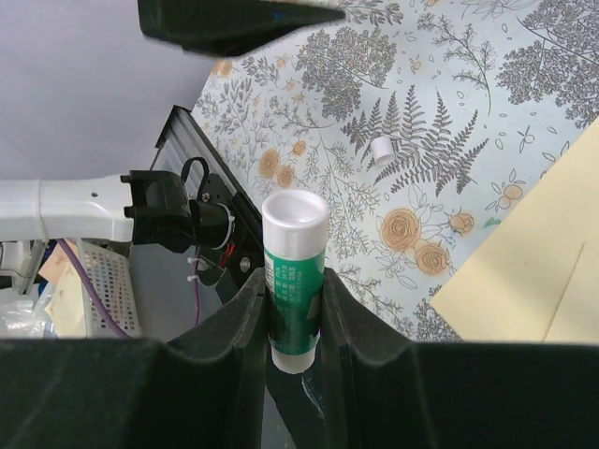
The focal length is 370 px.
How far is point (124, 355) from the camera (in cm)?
3.2
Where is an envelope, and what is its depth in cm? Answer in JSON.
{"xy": [504, 296], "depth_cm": 27.2}
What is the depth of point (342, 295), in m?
0.114
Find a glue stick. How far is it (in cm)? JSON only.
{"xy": [294, 214], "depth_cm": 10.4}
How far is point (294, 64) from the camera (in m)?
0.479
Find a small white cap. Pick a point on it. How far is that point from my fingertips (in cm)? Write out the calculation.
Where the fingertips would meet: at (296, 275), depth: about 14.9 cm
Small white cap: at (381, 147), depth: about 36.5 cm
Forward = object depth - fingertip depth = 36.5 - 14.9 = 21.6 cm
Right of the fingertips: about 8.2 cm
Down from the fingertips: about -10.0 cm
Total distance = sqrt(forward^2 + right^2 + down^2) = sqrt(21.6^2 + 8.2^2 + (-10.0)^2) = 25.2 cm
